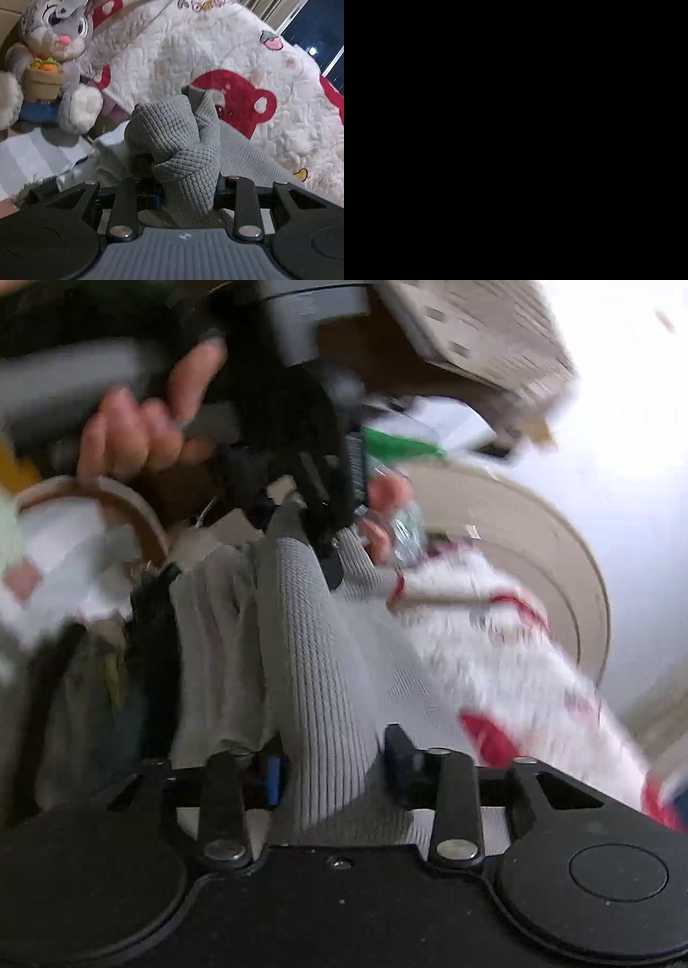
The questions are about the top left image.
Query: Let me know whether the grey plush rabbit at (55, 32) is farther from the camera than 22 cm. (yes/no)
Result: yes
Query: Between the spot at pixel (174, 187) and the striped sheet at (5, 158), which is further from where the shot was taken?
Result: the striped sheet at (5, 158)
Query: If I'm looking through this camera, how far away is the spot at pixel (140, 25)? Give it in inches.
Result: 20.3 in
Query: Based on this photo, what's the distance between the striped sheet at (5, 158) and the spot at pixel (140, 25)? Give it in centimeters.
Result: 46.8 cm
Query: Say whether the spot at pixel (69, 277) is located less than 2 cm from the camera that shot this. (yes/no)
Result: no
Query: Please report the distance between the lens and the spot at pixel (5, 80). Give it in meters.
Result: 0.310 m
